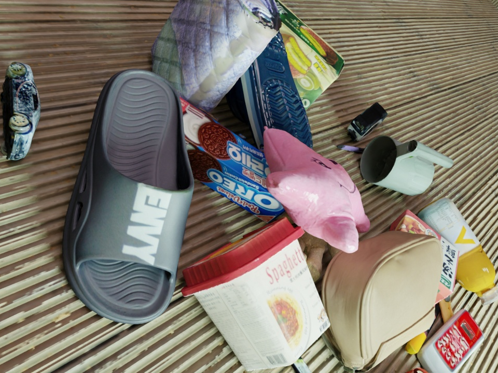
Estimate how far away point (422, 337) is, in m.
0.684
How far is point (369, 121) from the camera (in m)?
0.832
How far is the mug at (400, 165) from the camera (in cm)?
80.5
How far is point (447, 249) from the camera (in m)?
0.713
